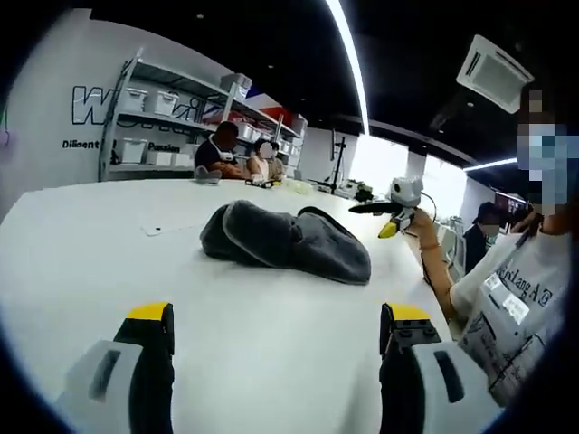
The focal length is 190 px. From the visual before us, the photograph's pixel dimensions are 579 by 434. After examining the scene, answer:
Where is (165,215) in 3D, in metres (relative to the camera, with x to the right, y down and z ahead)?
(-0.300, -0.009, 0.417)

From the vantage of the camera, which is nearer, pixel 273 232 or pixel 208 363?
pixel 208 363

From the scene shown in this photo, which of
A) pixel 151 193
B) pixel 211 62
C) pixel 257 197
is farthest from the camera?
pixel 211 62

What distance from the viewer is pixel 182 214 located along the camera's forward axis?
45.4 centimetres

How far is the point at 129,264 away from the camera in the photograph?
0.208 metres

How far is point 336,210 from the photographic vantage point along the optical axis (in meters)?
1.075

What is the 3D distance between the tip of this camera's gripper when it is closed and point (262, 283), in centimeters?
15.6

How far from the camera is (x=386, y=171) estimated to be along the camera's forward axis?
5.222 metres

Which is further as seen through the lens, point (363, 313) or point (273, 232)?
point (273, 232)

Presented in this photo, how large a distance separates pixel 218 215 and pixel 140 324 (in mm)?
225

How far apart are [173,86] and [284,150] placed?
9.835ft

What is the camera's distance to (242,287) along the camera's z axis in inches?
9.86

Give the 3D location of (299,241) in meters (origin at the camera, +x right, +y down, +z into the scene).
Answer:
(0.028, 0.039, 0.327)

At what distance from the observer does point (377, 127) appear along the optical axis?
183.12 inches

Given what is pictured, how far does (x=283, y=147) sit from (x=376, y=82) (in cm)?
260.2

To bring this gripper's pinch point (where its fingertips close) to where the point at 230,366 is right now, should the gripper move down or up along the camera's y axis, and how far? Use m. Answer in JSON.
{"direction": "down", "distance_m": 0.081}

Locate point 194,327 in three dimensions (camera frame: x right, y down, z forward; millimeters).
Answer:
(-92, 112, 159)

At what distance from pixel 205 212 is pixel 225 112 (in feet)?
7.509

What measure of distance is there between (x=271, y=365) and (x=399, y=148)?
6.495 m

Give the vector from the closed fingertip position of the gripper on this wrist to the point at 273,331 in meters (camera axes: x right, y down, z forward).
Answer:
(-0.008, 0.073, 0.061)

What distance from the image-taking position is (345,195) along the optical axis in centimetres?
326.5

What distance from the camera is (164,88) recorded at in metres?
1.711

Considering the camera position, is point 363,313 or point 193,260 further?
point 193,260

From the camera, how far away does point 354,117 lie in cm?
461.7

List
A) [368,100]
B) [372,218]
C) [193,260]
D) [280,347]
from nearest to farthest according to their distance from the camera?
[280,347], [193,260], [372,218], [368,100]

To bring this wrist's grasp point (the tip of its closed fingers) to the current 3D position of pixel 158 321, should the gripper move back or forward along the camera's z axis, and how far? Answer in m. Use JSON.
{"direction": "back", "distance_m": 0.053}

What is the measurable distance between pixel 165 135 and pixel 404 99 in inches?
168.98
